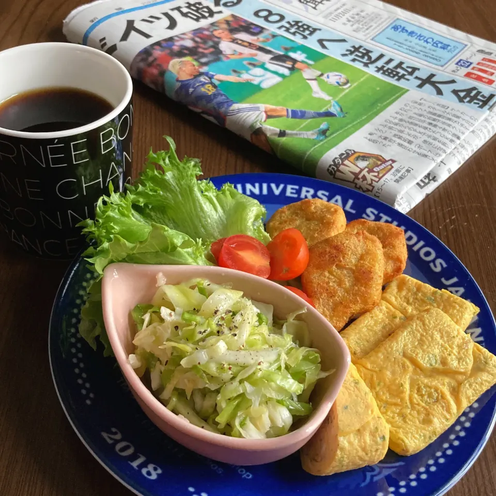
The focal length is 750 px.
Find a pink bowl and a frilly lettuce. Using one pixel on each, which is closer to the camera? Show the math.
Pink bowl: pixel (252, 286), depth ≈ 36.8 cm
Frilly lettuce: pixel (163, 225), depth ≈ 41.2 cm
Compare the depths: 36.8 < 41.2
Closer to the camera: pink bowl
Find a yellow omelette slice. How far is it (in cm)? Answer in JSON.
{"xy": [348, 432], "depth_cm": 33.9}
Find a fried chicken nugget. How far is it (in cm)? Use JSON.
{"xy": [344, 275], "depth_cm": 41.3}
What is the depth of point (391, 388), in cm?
37.2
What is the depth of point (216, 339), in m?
0.35
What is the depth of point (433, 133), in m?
0.53
